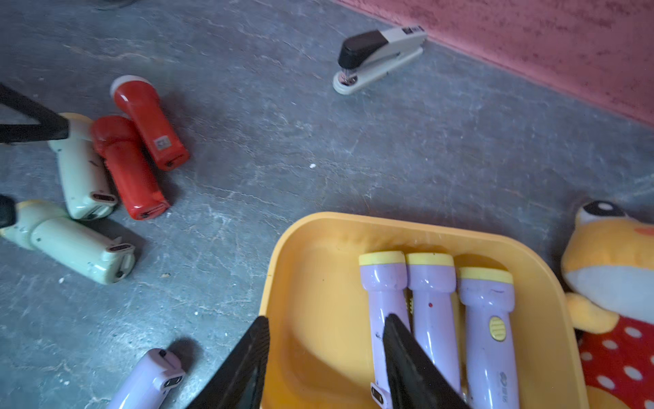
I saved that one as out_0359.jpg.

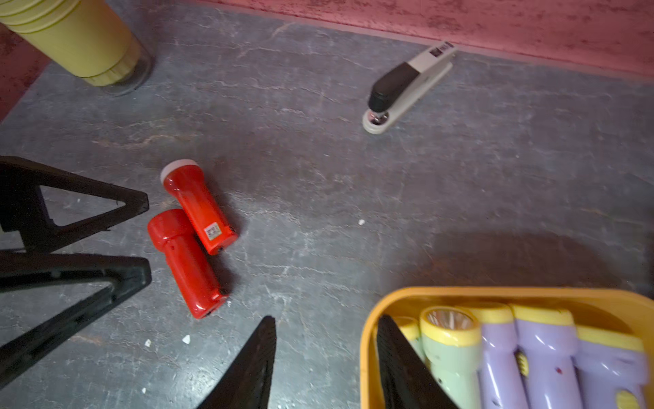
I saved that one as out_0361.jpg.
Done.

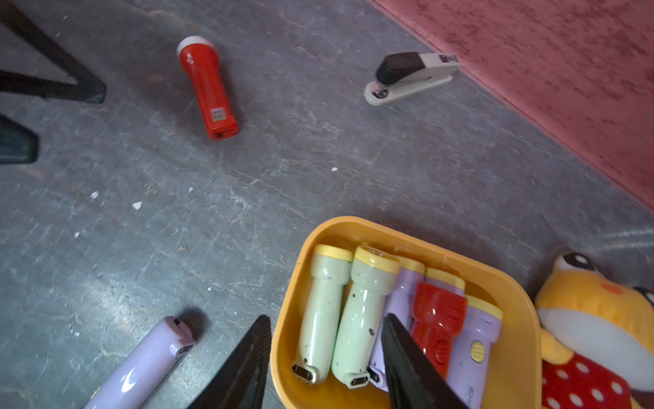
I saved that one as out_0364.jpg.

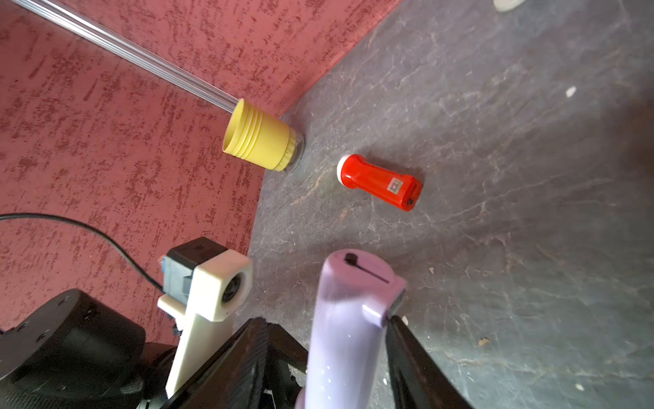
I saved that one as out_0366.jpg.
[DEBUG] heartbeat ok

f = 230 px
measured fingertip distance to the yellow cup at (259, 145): 43.9cm
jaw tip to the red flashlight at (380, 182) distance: 21.3cm
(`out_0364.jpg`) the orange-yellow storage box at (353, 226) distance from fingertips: 14.5cm
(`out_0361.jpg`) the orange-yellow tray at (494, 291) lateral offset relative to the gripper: 13.9cm to the right
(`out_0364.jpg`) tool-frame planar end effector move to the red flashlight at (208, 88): 14.4cm to the left; 7.6cm up
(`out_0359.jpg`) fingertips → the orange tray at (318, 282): 15.6cm
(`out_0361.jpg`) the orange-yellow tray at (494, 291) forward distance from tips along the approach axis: 7.5cm
